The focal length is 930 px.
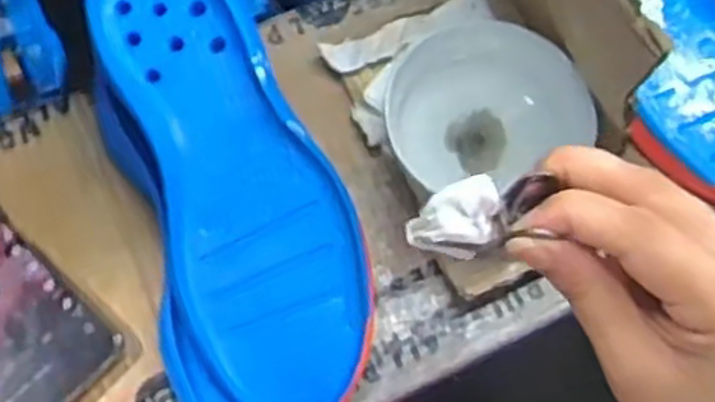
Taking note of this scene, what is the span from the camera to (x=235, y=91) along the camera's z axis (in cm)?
47.6

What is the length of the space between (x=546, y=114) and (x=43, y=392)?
1.003 ft

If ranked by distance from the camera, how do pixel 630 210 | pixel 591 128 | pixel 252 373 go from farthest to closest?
pixel 591 128, pixel 252 373, pixel 630 210

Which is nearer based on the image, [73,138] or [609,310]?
[609,310]

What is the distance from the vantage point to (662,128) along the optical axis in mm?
502

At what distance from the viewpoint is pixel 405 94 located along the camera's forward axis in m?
0.502

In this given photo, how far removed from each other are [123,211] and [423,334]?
180 millimetres

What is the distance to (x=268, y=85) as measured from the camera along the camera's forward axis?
0.471 m

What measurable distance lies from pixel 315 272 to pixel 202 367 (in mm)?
73

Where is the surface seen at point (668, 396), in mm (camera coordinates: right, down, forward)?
(107, 67, 328)

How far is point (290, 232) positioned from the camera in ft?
1.560

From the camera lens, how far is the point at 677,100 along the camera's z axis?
515mm

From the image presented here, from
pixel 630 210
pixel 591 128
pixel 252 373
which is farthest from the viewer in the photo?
pixel 591 128

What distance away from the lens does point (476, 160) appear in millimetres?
530

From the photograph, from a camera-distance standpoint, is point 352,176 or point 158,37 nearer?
point 158,37

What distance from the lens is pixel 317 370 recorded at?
46.5cm

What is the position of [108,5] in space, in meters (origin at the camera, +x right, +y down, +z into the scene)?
(-0.129, -0.101, 0.476)

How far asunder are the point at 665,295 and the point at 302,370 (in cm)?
20.9

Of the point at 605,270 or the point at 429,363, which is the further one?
the point at 429,363

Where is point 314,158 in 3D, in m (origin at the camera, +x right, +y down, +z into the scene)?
(-0.022, -0.022, 0.475)

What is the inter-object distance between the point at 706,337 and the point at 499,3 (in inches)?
12.90

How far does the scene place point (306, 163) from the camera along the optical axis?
1.558 ft

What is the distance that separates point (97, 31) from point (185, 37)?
4.5 centimetres
